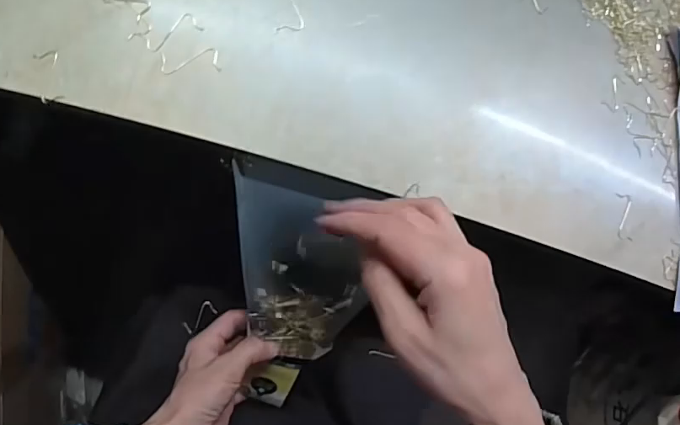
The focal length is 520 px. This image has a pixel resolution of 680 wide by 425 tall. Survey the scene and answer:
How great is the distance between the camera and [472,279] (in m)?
0.243

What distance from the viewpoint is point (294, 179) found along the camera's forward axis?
1.129 feet

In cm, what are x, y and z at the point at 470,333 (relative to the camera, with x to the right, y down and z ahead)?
(6.3, 5.8, 23.9)

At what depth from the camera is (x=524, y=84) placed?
0.378m

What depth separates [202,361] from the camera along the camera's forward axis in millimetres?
377

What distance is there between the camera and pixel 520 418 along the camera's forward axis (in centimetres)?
24.8

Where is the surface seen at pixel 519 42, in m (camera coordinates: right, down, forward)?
(0.143, -0.136, 0.380)

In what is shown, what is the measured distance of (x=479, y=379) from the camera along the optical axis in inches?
9.46

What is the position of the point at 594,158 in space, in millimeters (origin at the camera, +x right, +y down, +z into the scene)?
(209, -46, 387)

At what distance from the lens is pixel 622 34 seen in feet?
1.346

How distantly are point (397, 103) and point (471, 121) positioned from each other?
0.189 feet

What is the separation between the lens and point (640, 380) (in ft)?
2.493

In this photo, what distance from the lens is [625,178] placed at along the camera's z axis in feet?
1.289
